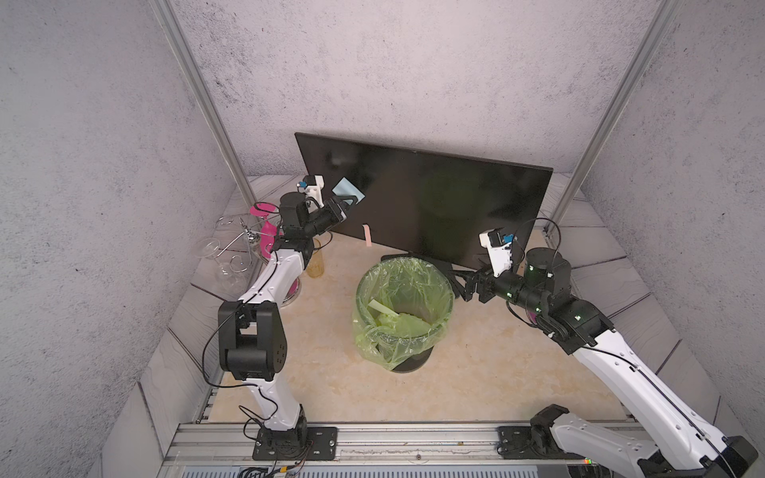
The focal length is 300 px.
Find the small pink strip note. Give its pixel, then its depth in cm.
(368, 237), 93.1 cm
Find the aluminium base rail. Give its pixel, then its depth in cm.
(330, 444), 74.2 cm
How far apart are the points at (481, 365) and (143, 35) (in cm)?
116.8
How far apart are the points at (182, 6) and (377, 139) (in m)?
0.57
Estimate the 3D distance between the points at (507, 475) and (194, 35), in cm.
132.1
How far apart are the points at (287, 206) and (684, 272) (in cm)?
92.3
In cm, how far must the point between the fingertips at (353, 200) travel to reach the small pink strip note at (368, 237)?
13.5
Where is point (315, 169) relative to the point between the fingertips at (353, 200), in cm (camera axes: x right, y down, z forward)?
-10.6, -8.6, -0.5
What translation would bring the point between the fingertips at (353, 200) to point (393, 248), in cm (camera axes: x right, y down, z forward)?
11.6, 13.5, 10.5
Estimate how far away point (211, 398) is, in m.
0.84
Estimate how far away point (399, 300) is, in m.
0.89
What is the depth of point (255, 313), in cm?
51.6
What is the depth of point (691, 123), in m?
0.68
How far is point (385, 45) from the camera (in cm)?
78.5
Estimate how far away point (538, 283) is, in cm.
51.4
